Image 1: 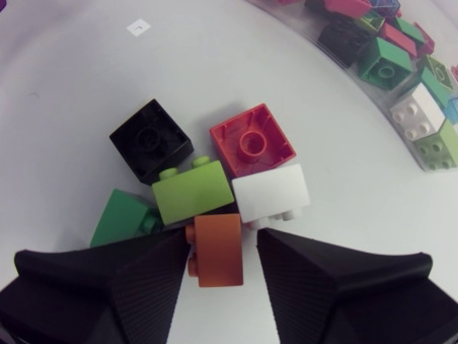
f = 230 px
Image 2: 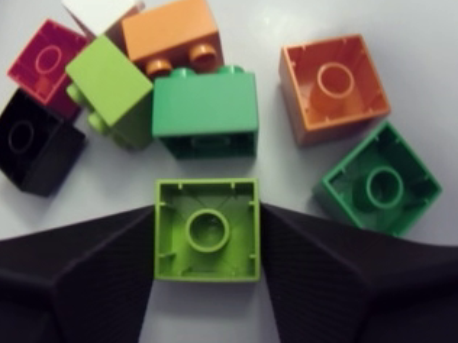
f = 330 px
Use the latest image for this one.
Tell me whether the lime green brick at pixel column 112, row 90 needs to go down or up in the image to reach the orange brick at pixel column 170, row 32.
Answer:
up
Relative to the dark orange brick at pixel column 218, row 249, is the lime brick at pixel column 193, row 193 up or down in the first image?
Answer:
up
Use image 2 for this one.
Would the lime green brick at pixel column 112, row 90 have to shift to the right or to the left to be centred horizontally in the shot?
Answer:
right
